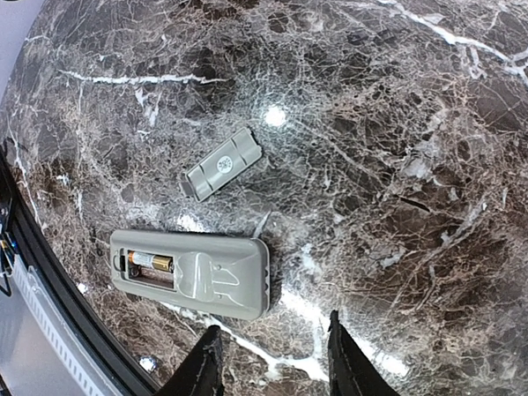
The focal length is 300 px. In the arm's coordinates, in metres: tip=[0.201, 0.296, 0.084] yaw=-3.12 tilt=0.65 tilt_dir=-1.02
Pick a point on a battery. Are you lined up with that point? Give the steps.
Battery: at (159, 263)
Going straight down, the gripper lands at: (323, 289)
Error right in the picture ~ -0.101 m
Error up in the picture ~ 0.011 m
Picture right, in the arm's axes = (cos(yaw), sin(yaw)) = (cos(-3.12), sin(-3.12)) = (-1.000, -0.022)
Picture up, in the arm's axes = (-sin(yaw), cos(yaw)) = (0.022, -1.000)
Move = error right * picture right + error up * picture up = -0.101 * (-1.000, -0.022) + 0.011 * (0.022, -1.000) = (0.101, -0.009) m
Target = tip + move = (0.201, 0.296) + (0.101, -0.009) = (0.302, 0.287) m
Length of the move = sqrt(0.101**2 + (-0.009)**2) = 0.101 m
Lined up (within 0.02 m)? 0.101 >= 0.02, so no
